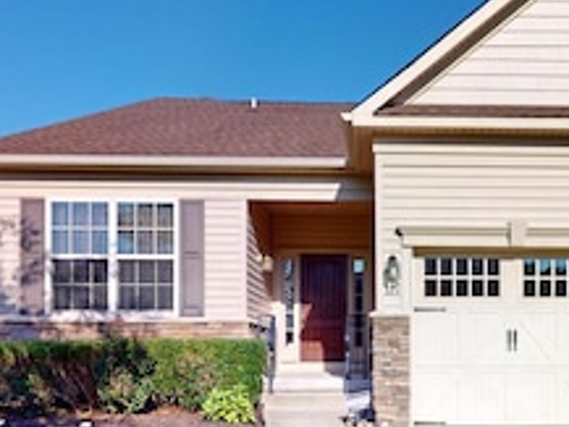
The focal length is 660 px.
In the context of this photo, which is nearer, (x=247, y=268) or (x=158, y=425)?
(x=158, y=425)

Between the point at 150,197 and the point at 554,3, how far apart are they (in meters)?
6.57

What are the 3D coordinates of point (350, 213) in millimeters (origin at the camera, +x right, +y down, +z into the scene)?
(1290, 10, 12352)

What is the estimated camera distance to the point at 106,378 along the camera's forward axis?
9211 mm

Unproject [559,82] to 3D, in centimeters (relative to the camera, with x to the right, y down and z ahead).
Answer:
(365, -174, 835)

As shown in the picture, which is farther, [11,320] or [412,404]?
[11,320]

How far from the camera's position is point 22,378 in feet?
31.1

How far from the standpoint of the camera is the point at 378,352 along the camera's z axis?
319 inches

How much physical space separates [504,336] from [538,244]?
126 cm

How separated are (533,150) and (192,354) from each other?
17.4 feet

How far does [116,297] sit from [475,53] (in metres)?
6.47

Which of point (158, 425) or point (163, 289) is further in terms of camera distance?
point (163, 289)

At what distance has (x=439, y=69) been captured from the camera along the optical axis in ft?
28.1

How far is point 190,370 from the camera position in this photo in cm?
911

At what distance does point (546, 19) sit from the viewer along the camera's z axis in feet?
27.7

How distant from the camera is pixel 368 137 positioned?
8786 mm

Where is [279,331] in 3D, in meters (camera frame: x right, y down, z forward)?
(-0.03, 2.23, 12.42)

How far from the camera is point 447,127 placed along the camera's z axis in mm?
8205

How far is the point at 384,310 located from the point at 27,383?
16.3 feet

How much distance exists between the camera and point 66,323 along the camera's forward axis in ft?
35.0

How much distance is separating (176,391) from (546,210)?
5.50 metres
